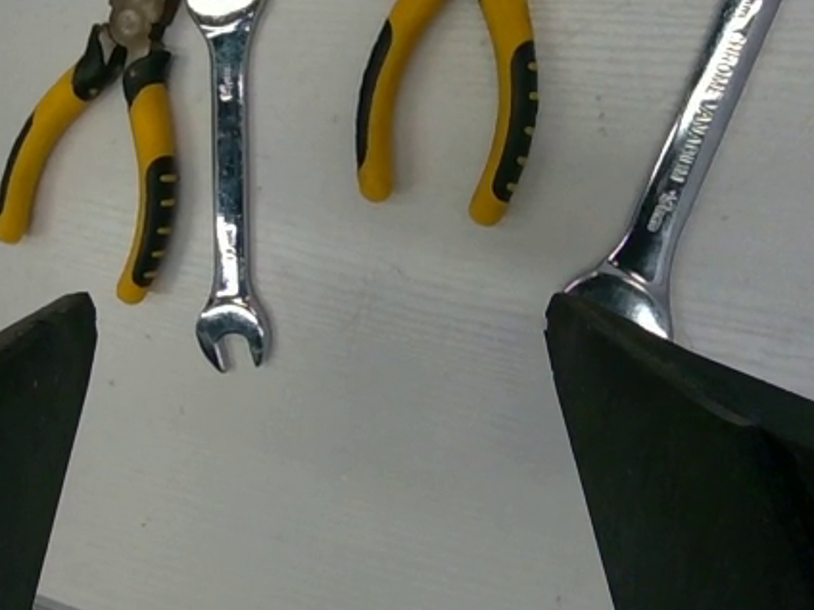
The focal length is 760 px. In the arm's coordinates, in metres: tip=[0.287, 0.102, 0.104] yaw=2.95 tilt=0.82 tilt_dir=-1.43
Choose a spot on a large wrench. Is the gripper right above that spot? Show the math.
Large wrench: at (720, 77)
Where the gripper would land: (434, 239)
Offset right in the image ≈ 0.088 m
Offset up in the image ≈ 0.052 m
Image right, in the arm's axes = (cos(yaw), sin(yaw)) = (cos(2.95), sin(2.95)) = (-0.982, 0.190)
Image up, in the arm's axes = (-sin(yaw), cos(yaw)) = (-0.190, -0.982)
Move = offset right × image right + offset up × image up = 0.088 × (-0.982, 0.190) + 0.052 × (-0.190, -0.982) = (-0.096, -0.034) m
Goal = tip + move = (0.287, 0.102) + (-0.096, -0.034) = (0.191, 0.068) m
Length of the move = √((-0.096)² + (-0.034)²) = 0.102 m
Lined up (within 0.02 m)? 0.102 ≥ 0.02, so no
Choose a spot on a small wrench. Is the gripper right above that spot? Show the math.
Small wrench: at (225, 154)
Where the gripper would land: (434, 239)
Offset right in the image ≈ -0.077 m
Offset up in the image ≈ 0.029 m
Image right, in the arm's axes = (cos(yaw), sin(yaw)) = (cos(2.95), sin(2.95)) = (-0.982, 0.190)
Image up, in the arm's axes = (-sin(yaw), cos(yaw)) = (-0.190, -0.982)
Move = offset right × image right + offset up × image up = -0.077 × (-0.982, 0.190) + 0.029 × (-0.190, -0.982) = (0.070, -0.043) m
Goal = tip + move = (0.287, 0.102) + (0.070, -0.043) = (0.357, 0.059) m
Length of the move = √(0.070² + (-0.043)²) = 0.082 m
Lined up (within 0.02 m)? 0.082 ≥ 0.02, so no
